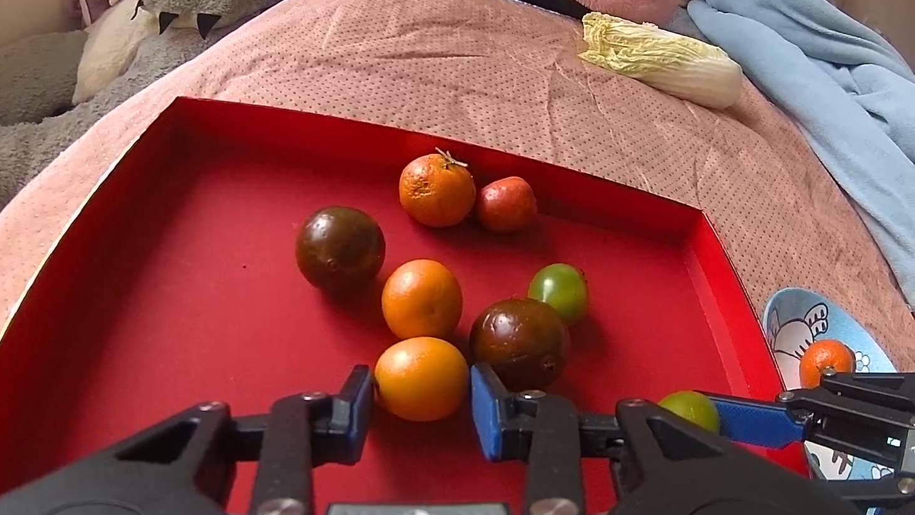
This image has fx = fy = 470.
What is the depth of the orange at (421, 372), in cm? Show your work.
Physical span ≈ 2.8 cm
Edge pixels: (421, 336), (421, 422)
Span in pixels = 422 − 336 = 86 px
Distance from the camera = focal length × physical span / span in pixels = 470 × 2.8 / 86 = 15.3 cm
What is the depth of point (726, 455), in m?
0.064
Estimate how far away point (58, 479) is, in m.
0.054
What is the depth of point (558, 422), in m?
0.093
